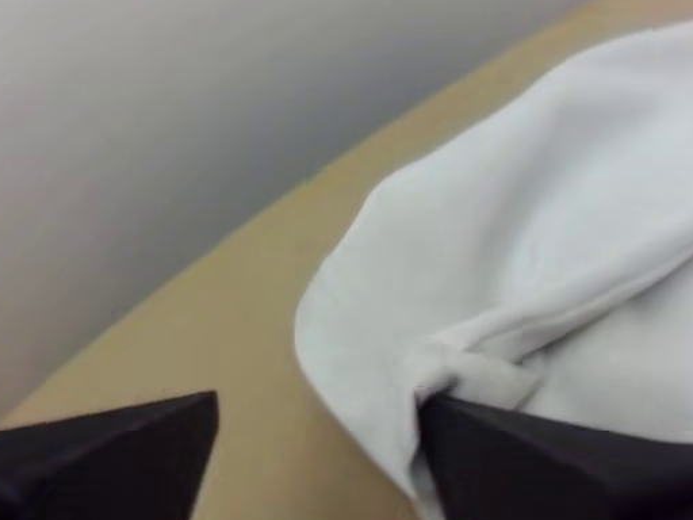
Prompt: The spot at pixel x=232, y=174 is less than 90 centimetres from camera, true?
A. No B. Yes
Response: B. Yes

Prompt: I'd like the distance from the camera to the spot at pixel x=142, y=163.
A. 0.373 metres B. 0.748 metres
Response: A. 0.373 metres

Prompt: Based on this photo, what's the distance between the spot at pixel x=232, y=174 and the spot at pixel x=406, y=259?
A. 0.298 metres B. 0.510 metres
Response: A. 0.298 metres

